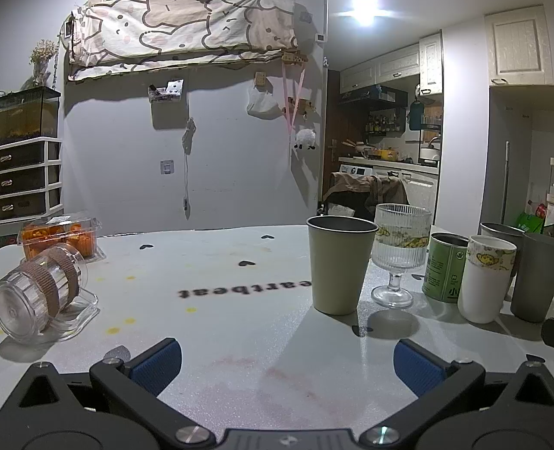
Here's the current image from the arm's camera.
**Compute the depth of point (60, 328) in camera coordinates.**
Approximately 30 cm.

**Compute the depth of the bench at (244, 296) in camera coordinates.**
Approximately 42 cm.

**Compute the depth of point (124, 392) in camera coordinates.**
Approximately 7 cm.

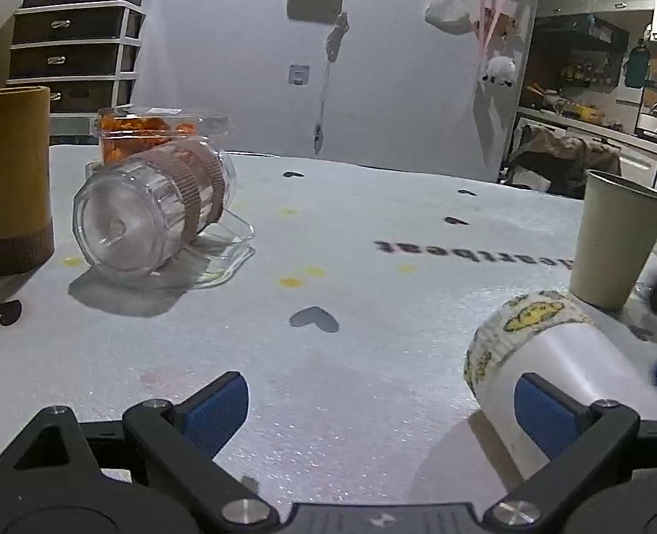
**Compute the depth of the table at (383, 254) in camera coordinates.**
Approximately 39 cm.

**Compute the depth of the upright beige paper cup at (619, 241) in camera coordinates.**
Approximately 31 cm.

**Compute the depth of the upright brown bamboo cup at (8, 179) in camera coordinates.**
Approximately 25 cm.

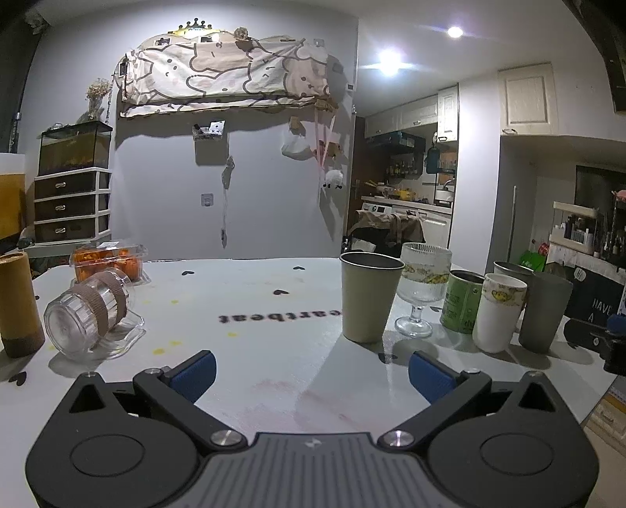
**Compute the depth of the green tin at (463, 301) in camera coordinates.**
Approximately 41 cm.

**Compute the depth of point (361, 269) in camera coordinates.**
Approximately 34 cm.

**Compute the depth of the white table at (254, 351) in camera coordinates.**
Approximately 34 cm.

